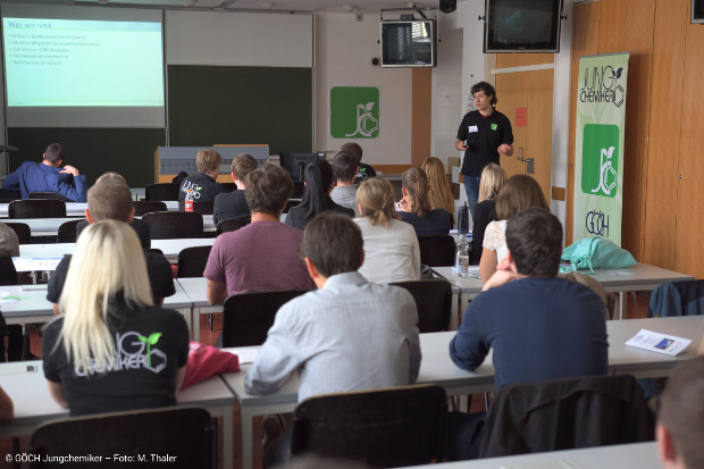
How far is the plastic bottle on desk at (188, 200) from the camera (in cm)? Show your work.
Edge pixels: (188, 189), (188, 212)
Actual size ≈ 18.2 cm
Apparent size = 212 - 189 = 23 px
Focal length ≈ 820 px
Depth = focal length × actual size / apparent size = 820 × 18.2 / 23 = 648.9 cm
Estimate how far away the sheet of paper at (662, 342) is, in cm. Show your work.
Edge pixels: (625, 344), (692, 341)
Actual size ≈ 25.2 cm
Apparent size = √((692 - 625)² + (344 - 341)²) = 67 px
Depth = focal length × actual size / apparent size = 820 × 25.2 / 67 = 308.4 cm
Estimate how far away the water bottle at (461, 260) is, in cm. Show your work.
Edge pixels: (462, 244), (462, 277)
Actual size ≈ 18.0 cm
Apparent size = 277 - 244 = 33 px
Depth = focal length × actual size / apparent size = 820 × 18.0 / 33 = 447.3 cm
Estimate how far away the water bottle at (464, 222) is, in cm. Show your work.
Edge pixels: (463, 205), (463, 243)
Actual size ≈ 23.3 cm
Apparent size = 243 - 205 = 38 px
Depth = focal length × actual size / apparent size = 820 × 23.3 / 38 = 502.8 cm
